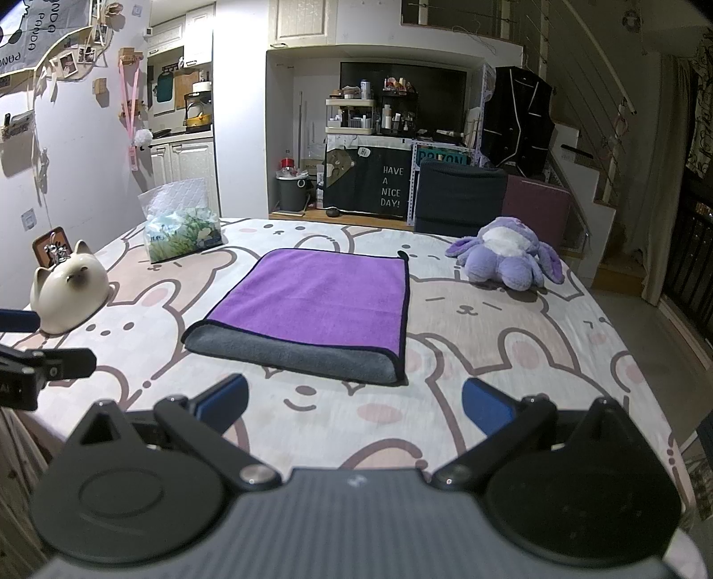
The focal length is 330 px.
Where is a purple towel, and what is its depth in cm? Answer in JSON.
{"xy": [303, 298], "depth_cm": 51.6}
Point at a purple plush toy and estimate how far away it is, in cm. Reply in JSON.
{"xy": [506, 252], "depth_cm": 56.5}
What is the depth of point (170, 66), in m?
2.16
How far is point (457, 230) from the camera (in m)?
1.36
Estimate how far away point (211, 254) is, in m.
0.66
